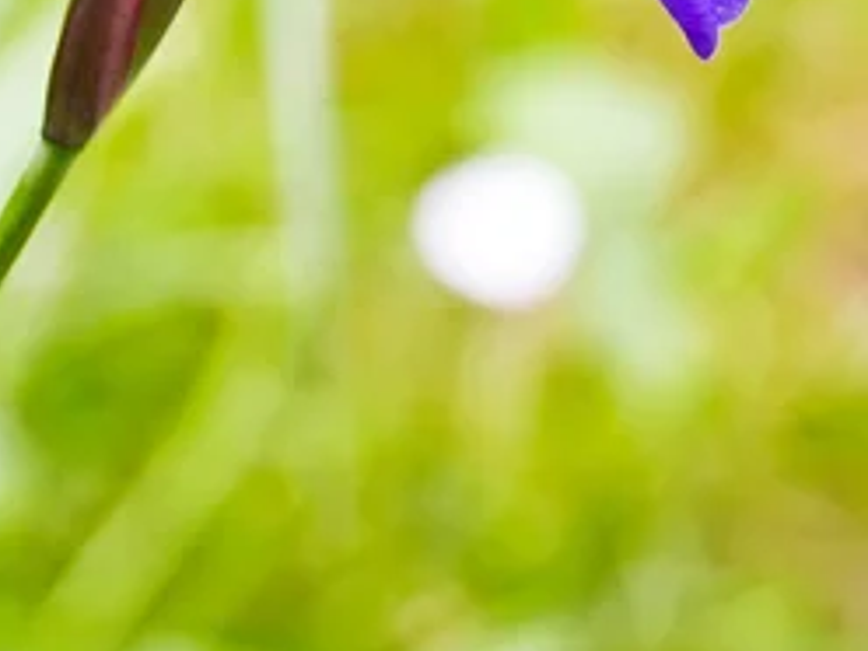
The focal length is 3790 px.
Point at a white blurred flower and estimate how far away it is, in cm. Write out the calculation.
Location: (502, 229)
Endpoints: (411, 218), (582, 239)
Apparent span = √((582 - 411)² + (239 - 218)²) = 172 px
Real span ≈ 2.2 cm
Depth = focal length · real span / apparent span = 3790 · 2.2 / 172 = 48.5 cm
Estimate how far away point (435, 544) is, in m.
0.466
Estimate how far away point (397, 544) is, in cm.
46.4
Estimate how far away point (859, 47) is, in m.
0.606
